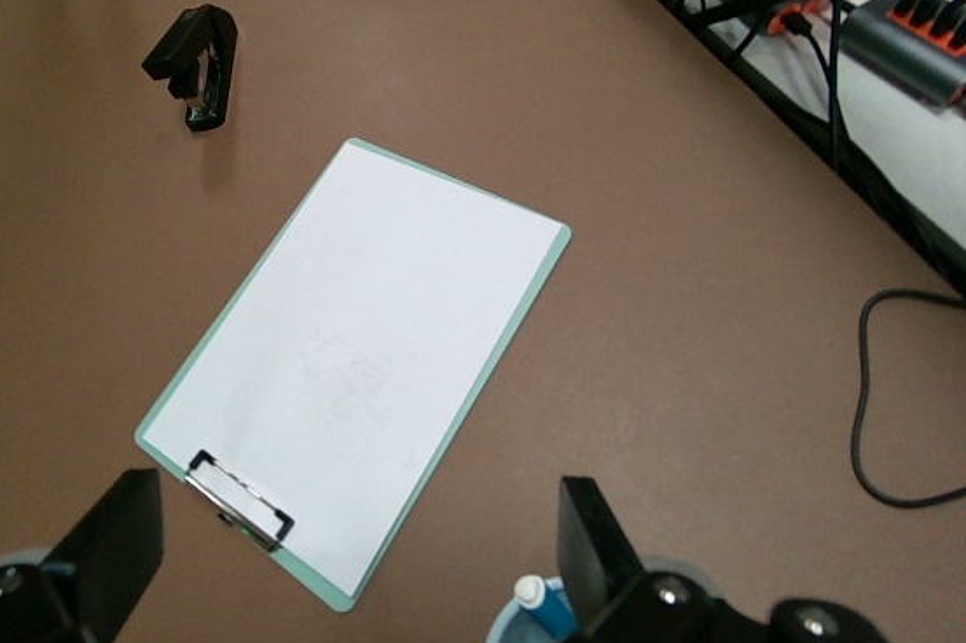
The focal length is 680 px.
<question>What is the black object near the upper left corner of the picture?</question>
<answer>It appears to be a stapler.</answer>
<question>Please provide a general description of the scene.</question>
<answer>A light green clipboard holding white paper lies at an angle on a brown surface, with a black object standing towards the upper left. Dark cables and a grey and orange device are visible on the right side, partly beyond a black edge. Black gripper fingers enter from the bottom, and a blue item with a white end stands in a light blue container beside one of them.</answer>
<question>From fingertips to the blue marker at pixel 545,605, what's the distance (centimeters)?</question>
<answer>18.9 centimeters.</answer>
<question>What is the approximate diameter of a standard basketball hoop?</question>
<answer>About 46 centimetres (18 inches).</answer>
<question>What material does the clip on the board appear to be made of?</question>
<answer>Metal, with dark corner pieces.</answer>
